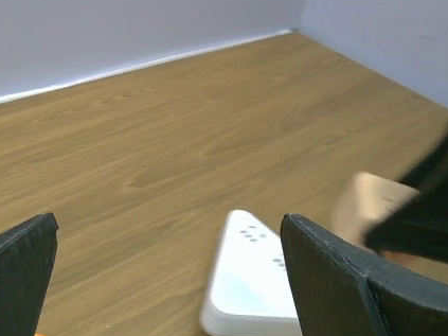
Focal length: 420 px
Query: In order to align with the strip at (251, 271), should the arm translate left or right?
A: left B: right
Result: B
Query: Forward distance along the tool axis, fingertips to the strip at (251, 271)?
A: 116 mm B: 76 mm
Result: B
